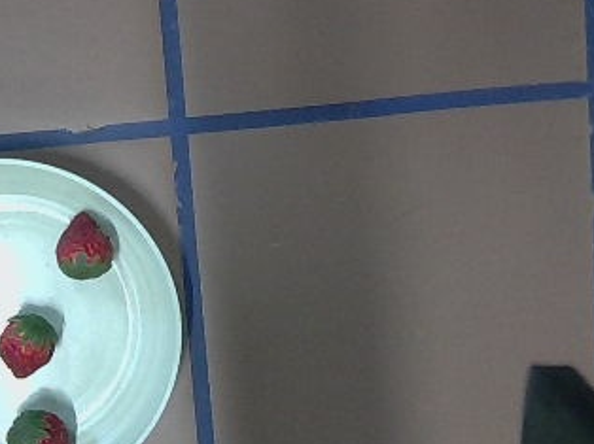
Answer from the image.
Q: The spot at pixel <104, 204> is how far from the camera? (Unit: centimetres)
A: Close to 47.8 centimetres.
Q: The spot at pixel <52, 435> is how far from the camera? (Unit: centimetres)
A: Close to 48.7 centimetres.
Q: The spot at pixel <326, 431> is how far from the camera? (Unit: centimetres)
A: Close to 53.5 centimetres.
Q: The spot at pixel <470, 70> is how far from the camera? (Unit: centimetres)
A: Close to 51.2 centimetres.
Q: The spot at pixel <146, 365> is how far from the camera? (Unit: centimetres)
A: Close to 50.1 centimetres.
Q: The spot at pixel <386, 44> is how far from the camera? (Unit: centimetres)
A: Close to 50.4 centimetres.
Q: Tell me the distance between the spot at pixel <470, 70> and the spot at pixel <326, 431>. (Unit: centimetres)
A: Best guess: 22.6 centimetres.
